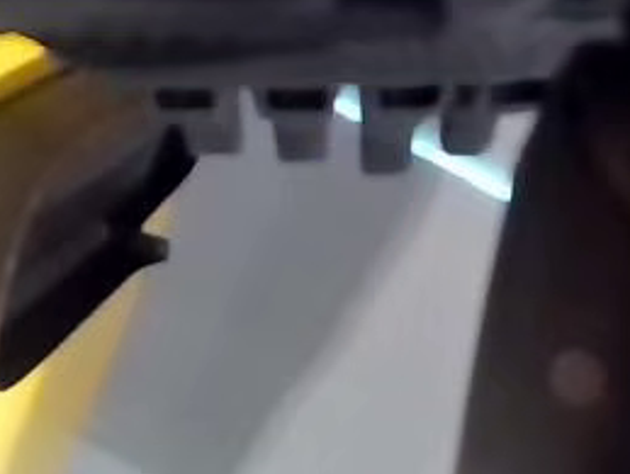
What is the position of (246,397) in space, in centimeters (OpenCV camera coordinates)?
(-7.3, 17.3, 77.5)

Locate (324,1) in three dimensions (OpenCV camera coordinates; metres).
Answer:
(0.001, -0.018, 0.054)

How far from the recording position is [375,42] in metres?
0.06

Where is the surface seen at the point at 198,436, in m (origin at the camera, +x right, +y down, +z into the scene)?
(-0.130, 0.223, 0.807)

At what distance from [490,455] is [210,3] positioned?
4.2cm

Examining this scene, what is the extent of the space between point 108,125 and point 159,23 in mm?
211

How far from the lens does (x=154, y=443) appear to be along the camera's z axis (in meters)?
0.82

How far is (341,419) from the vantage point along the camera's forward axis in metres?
0.76

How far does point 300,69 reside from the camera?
0.226 ft

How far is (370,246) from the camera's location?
2.257 ft

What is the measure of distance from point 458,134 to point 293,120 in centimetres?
2.4

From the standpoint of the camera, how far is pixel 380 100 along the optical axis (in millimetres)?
84

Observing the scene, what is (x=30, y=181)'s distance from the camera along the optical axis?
0.25 m

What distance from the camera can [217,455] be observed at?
81.0 centimetres

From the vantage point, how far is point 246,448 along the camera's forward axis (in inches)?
31.47
